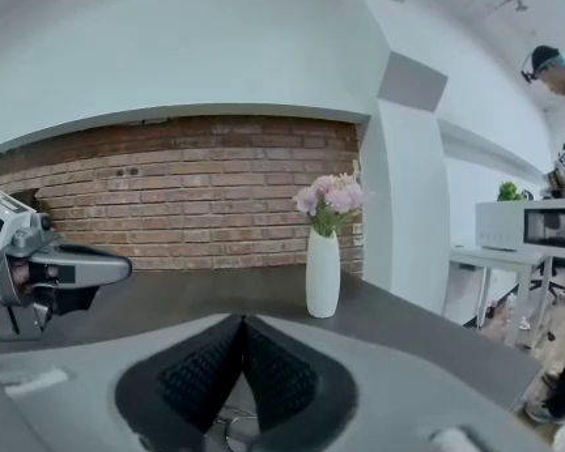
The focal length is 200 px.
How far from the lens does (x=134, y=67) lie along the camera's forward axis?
55.2 cm

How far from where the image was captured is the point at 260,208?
33.79 inches

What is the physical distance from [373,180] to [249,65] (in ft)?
2.476

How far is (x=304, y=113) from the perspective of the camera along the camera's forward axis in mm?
807

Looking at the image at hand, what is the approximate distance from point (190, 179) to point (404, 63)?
1078 mm

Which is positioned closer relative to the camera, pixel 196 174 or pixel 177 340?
pixel 177 340

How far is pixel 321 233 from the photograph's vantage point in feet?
1.385

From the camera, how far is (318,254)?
424 millimetres

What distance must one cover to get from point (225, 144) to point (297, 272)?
629 millimetres

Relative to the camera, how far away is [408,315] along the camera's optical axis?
0.408 metres

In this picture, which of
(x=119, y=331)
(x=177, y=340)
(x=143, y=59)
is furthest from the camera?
(x=143, y=59)

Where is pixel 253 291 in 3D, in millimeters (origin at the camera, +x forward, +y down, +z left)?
(583, 202, 85)

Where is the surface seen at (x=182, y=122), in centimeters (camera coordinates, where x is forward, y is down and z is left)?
(74.8, -47.6, 44.1)

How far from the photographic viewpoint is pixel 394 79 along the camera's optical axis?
28.17 inches

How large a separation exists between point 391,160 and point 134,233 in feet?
3.822

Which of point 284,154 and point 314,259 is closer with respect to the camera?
point 314,259

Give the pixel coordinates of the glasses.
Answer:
(236, 430)

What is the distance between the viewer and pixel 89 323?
0.285 metres
